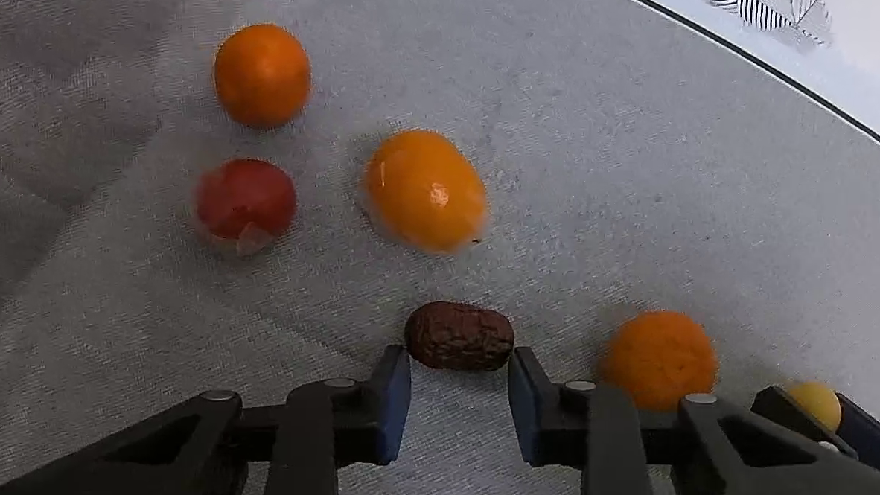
[request] The glossy oval orange fruit at 423,190: which way does the small tangerine have to move to get there, right or left?
(a) right
(b) left
[reply] a
[request] The red fruit at 246,202: which way does the grey cloth at 627,174 have to move to get there, right or left?
(a) left
(b) right
[reply] a
[request] Quick one: in the image, is the red fruit at 246,202 right of the wrinkled dark brown date or left of it?
(a) left
(b) right
[reply] a
[request] Toward the small tangerine in the image: is the glossy oval orange fruit at 423,190 moved up or down?
(a) down
(b) up
[reply] b
[request] For the red fruit at 246,202 to reach the wrinkled dark brown date, which vertical direction in the image does it need to move?
(a) down
(b) up
[reply] a
